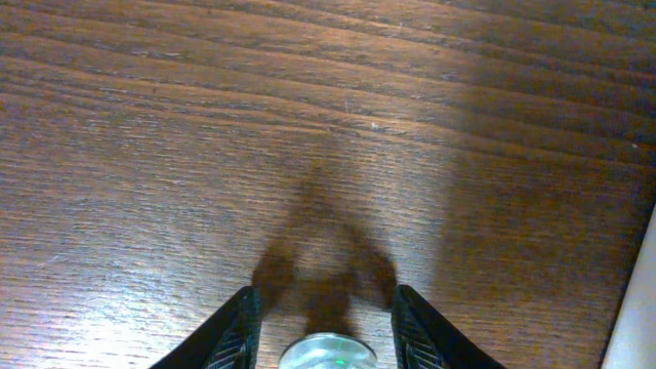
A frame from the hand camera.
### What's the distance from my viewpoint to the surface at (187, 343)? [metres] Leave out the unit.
0.062

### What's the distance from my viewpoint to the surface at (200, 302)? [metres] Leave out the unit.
0.097

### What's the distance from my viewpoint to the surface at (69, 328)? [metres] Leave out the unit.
0.098

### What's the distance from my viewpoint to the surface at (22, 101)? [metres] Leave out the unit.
0.085

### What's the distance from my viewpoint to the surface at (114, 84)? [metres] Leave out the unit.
0.085

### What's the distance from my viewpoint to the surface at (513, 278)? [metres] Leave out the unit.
0.099

